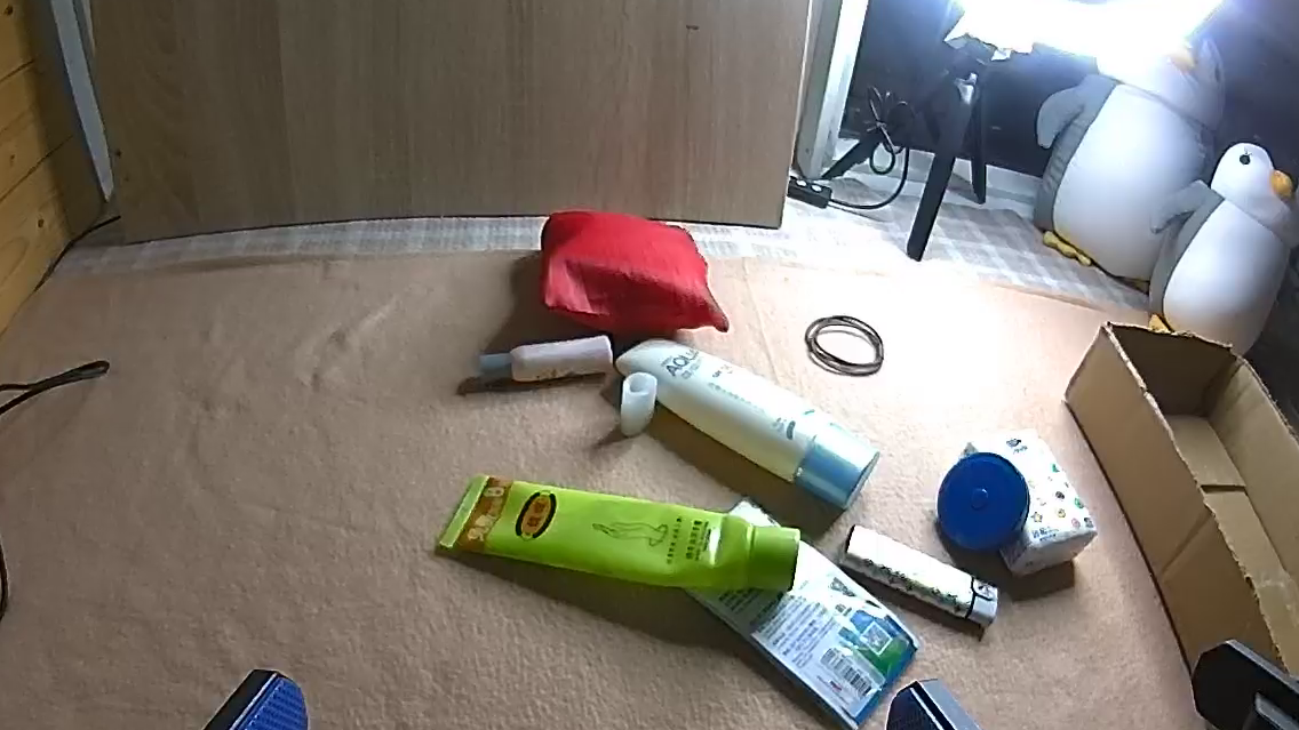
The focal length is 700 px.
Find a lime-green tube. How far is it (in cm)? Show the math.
Pixel: (636, 539)
Opposite edges: (455, 511), (795, 565)
Size in the image = sqrt((795 - 455)^2 + (565 - 511)^2) = 344 px
True size ≈ 15.5 cm
Depth = focal length * true size / size in the image = 700 * 15.5 / 344 = 31.5 cm
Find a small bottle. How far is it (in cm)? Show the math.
Pixel: (591, 354)
Opposite edges: (479, 368), (612, 353)
Size in the image = sqrt((612 - 479)^2 + (368 - 353)^2) = 134 px
True size ≈ 7.2 cm
Depth = focal length * true size / size in the image = 700 * 7.2 / 134 = 37.6 cm
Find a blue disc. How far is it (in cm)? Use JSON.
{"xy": [985, 492], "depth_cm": 31.1}
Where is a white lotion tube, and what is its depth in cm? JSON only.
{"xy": [743, 410], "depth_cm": 34.2}
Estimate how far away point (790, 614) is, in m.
0.289
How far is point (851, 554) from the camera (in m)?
0.308
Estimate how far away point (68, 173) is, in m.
0.454
